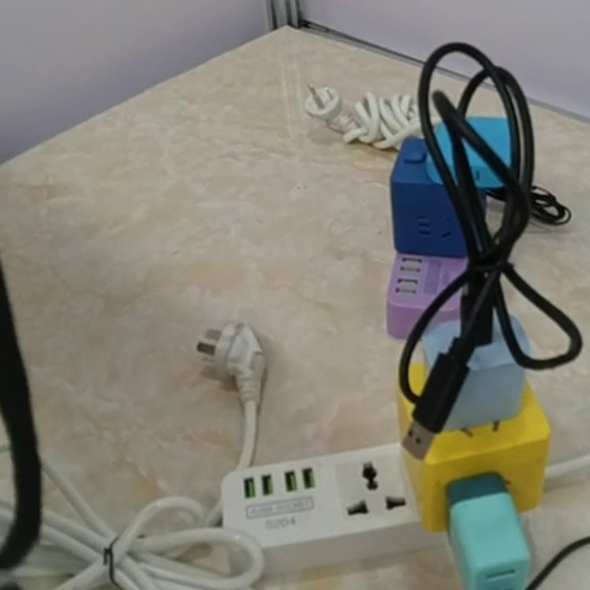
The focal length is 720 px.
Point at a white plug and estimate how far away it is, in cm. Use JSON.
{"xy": [231, 349], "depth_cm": 44.9}
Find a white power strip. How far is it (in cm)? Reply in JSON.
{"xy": [335, 508], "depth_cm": 35.2}
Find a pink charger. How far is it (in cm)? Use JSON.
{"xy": [417, 277], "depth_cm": 47.9}
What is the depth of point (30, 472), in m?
0.153
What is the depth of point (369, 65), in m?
0.804
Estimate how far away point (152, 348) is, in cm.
49.0
